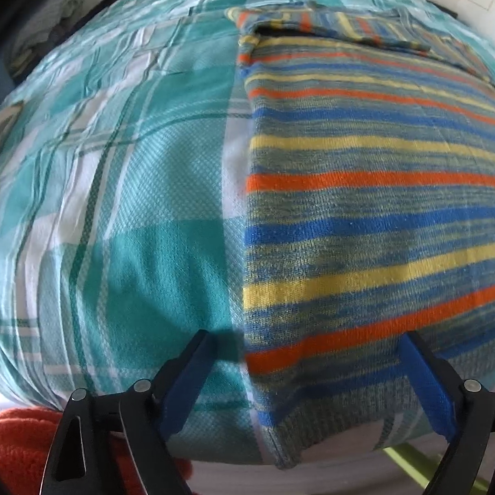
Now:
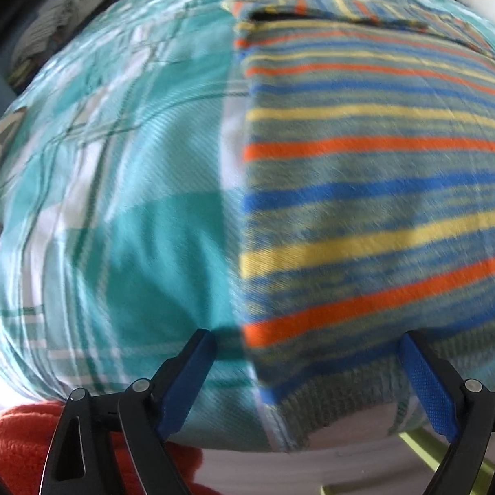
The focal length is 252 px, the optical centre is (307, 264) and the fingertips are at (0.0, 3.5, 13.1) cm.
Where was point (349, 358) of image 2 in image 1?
[340, 384]
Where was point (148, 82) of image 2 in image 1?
[148, 91]
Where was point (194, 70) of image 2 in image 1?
[196, 83]
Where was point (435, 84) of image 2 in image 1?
[433, 114]
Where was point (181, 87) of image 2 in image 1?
[182, 102]
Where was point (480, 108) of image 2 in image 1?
[475, 139]
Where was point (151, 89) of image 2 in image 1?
[151, 100]
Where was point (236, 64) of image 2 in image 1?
[239, 81]
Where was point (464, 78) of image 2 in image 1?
[460, 106]
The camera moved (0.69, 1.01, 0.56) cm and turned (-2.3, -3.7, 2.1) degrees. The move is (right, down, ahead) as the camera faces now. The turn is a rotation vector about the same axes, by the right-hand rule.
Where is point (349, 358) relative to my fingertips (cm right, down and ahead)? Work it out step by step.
Same point in image 1: (340, 384)
Lens distortion: too large to triangulate
Depth ≈ 10.7 cm
Right of the camera ≈ 1.9 cm
Down from the camera ≈ 4.2 cm
From the fingertips = (right, down, depth) - fingertips = (1.9, 4.2, 10.7) - (0.0, 3.5, 13.1) = (1.9, 0.7, -2.4) cm
Between the fingers? yes
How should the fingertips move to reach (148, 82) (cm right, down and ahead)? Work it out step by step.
Same point in image 1: (148, 91)
Lens distortion: too large to triangulate
Depth ≈ 14.3 cm
Right of the camera ≈ -13.9 cm
Down from the camera ≈ -16.0 cm
From the fingertips = (right, down, depth) - fingertips = (-13.9, -16.0, 14.3) - (0.0, 3.5, 13.1) = (-13.9, -19.5, 1.2) cm
Between the fingers? no
